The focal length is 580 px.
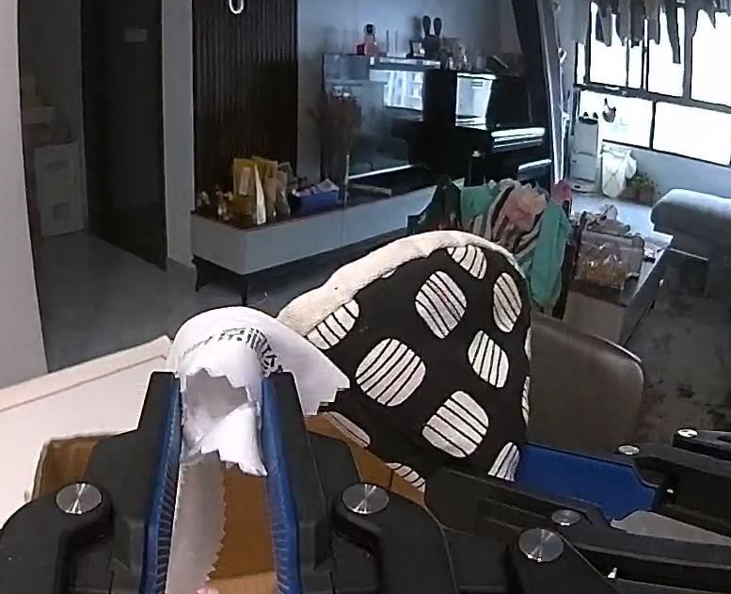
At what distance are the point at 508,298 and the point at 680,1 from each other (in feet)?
18.238

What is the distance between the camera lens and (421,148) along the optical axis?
3.846 meters

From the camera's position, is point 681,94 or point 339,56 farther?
point 681,94

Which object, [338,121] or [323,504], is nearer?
[323,504]

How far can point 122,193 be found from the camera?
3086 mm

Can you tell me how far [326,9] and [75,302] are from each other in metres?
2.055

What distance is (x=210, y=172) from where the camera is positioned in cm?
263.6

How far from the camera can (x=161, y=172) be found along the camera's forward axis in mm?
2772

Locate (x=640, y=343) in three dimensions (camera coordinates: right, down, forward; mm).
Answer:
(1306, 234, 2505)

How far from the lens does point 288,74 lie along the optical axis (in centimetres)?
281.9

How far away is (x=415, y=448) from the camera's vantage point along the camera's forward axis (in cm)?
15.2

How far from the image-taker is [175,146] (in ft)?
8.612

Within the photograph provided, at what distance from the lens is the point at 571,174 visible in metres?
5.595

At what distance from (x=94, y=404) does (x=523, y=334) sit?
537 mm

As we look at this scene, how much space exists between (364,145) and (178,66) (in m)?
1.249

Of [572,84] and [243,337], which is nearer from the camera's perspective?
[243,337]

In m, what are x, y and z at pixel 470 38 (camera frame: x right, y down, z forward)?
(0.902, -1.947, 4.142)
